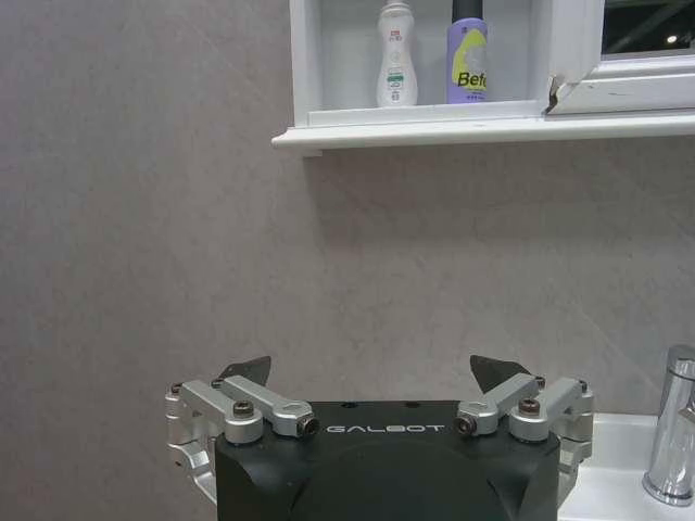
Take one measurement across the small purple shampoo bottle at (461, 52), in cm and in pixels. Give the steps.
True size ≈ 4.3 cm
Edge pixels: (447, 52), (485, 52)
Size in the image = 485 − 447 = 38 px
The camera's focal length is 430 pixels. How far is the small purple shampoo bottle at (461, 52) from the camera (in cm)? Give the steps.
Distance = focal length × true size ÷ size in the image = 430 × 4.3 ÷ 38 = 48.7 cm
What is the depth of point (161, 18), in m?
0.599
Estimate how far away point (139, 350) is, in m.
0.691
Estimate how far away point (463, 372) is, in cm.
62.0
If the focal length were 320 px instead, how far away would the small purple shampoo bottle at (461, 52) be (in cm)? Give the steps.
Distance = focal length × true size ÷ size in the image = 320 × 4.3 ÷ 38 = 36.2 cm
